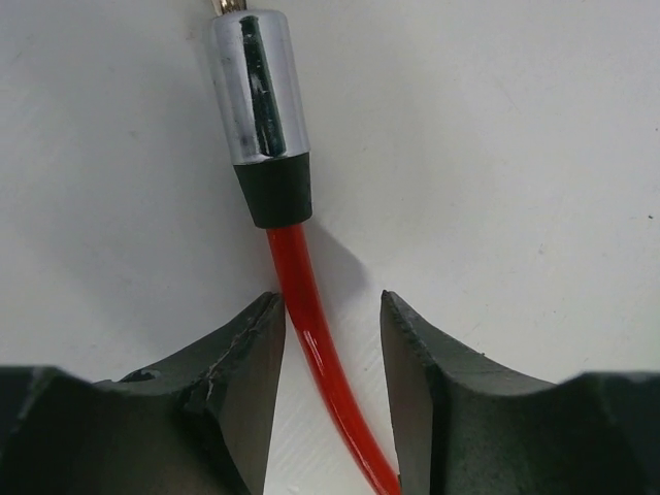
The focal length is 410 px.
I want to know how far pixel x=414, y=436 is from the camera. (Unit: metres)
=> ~0.086 m
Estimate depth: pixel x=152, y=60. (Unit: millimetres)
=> ~121 mm
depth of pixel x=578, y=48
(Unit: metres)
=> ~0.168 m
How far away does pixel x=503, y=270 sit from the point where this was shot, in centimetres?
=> ~18.3 cm
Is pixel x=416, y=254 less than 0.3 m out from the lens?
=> Yes
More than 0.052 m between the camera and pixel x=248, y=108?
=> Yes
